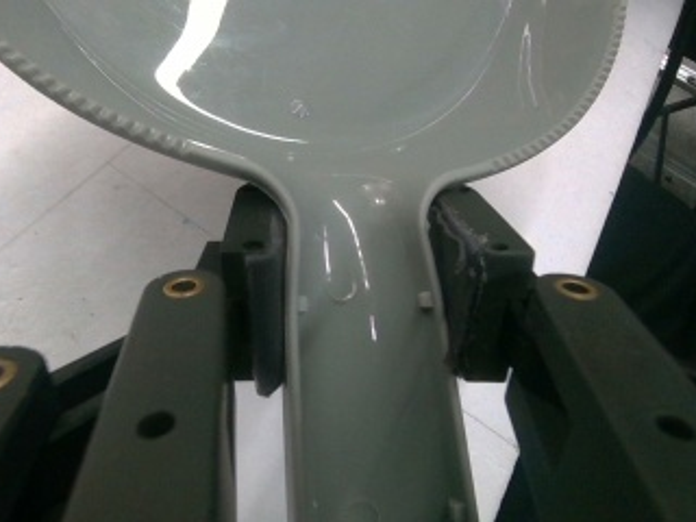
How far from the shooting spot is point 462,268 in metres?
0.085

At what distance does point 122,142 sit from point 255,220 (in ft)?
0.455

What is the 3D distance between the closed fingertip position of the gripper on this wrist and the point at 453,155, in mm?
33

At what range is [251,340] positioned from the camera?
8.1 cm

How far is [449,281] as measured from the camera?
0.089m

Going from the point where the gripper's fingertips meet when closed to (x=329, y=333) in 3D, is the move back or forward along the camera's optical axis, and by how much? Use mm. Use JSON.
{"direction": "back", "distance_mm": 21}

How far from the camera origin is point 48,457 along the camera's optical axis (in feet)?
0.190

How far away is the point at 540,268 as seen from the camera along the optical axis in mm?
217

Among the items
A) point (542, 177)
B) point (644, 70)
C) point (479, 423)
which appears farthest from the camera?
point (644, 70)

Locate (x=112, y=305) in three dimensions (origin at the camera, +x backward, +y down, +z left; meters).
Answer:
(-0.164, 0.016, 0.084)

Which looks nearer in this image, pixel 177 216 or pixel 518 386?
pixel 518 386

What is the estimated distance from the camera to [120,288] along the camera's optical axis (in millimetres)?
167

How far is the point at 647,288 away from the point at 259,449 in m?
0.323

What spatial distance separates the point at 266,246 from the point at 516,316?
0.145ft

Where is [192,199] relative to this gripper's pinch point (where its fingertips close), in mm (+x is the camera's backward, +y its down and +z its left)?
(-83, -21, 63)

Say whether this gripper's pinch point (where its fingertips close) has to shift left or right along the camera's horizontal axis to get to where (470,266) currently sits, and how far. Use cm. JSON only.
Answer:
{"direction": "right", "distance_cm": 2.2}

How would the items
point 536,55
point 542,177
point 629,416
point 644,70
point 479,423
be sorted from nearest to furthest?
1. point 629,416
2. point 536,55
3. point 479,423
4. point 542,177
5. point 644,70

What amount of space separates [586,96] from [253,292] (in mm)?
100

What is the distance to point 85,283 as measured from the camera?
0.165 meters

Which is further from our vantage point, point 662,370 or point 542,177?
point 542,177

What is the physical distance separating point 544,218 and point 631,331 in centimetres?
17.3

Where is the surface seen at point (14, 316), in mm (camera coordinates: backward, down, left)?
(-154, 19, 114)

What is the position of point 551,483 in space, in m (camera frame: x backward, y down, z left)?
(-0.069, 0.032, -0.029)

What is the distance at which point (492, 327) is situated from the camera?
0.083 m

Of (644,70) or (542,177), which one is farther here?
(644,70)

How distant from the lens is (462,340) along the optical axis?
0.084 meters

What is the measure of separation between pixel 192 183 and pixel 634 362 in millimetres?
172
